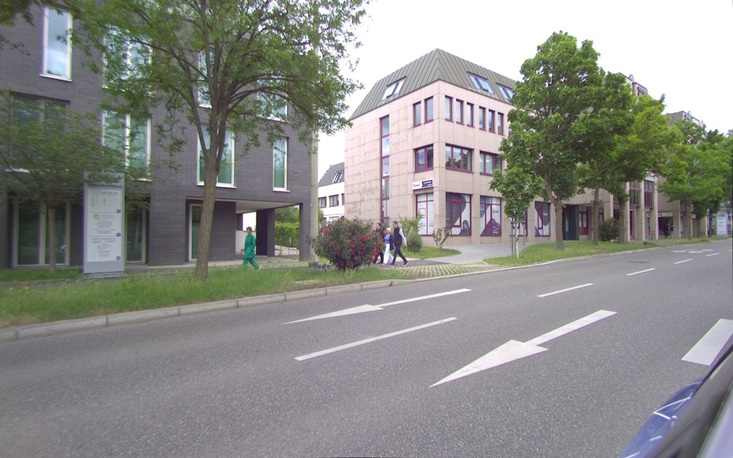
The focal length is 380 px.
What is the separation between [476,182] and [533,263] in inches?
576

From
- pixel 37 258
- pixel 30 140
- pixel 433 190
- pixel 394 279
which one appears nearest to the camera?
pixel 394 279

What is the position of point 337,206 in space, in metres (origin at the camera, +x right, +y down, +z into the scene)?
(-3.70, -2.66, 58.23)

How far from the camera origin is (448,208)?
1052 inches

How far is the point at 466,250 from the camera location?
868 inches

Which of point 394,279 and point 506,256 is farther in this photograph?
point 506,256

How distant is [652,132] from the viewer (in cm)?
2383

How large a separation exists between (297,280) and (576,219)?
117ft

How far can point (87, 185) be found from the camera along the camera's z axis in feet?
36.9

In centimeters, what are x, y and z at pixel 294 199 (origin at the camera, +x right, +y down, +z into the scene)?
(-344, -123, 1955)

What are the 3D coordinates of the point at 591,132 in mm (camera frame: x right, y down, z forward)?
(11819, -4568, 19439)

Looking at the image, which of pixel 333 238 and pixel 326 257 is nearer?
pixel 333 238

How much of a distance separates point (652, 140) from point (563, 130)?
23.1ft

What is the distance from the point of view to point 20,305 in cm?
573

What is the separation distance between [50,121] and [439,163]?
67.6ft

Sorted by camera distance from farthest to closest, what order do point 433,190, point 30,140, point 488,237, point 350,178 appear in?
point 350,178 → point 488,237 → point 433,190 → point 30,140

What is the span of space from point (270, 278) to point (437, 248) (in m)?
15.6

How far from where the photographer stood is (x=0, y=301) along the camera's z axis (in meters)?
6.12

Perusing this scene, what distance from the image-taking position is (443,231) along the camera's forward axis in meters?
25.8

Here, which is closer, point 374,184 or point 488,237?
point 488,237

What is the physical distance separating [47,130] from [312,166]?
27.4ft

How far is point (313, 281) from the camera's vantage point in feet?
28.2

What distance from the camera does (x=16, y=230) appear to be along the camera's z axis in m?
14.6
